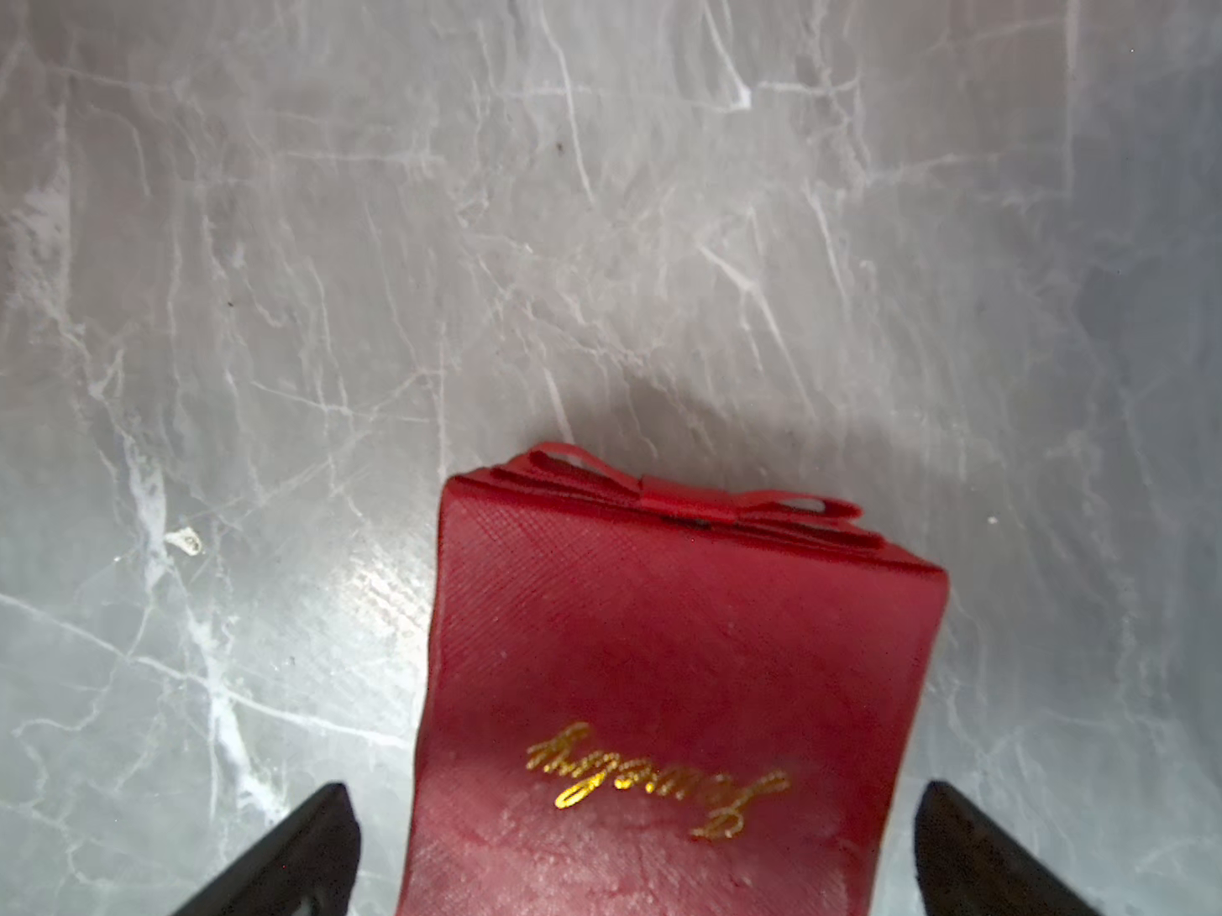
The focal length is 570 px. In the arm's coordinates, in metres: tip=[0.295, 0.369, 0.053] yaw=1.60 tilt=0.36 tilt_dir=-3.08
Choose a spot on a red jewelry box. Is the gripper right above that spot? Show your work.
Red jewelry box: at (663, 696)
Spot straight below the gripper: (637, 805)
Error right in the image ≈ 0.005 m
Error up in the image ≈ 0.018 m
Image right, in the arm's axes = (cos(yaw), sin(yaw)) = (cos(1.60), sin(1.60)) = (-0.029, 1.000)
Image up, in the arm's axes = (-sin(yaw), cos(yaw)) = (-1.000, -0.029)
Move = error right × image right + error up × image up = 0.005 × (-0.029, 1.000) + 0.018 × (-1.000, -0.029) = (-0.018, 0.004) m
Target = tip + move = (0.295, 0.369) + (-0.018, 0.004) = (0.277, 0.373) m
Length of the move = √((-0.018)² + 0.004²) = 0.018 m
Lined up (within 0.02 m)? 0.018 < 0.02, so yes
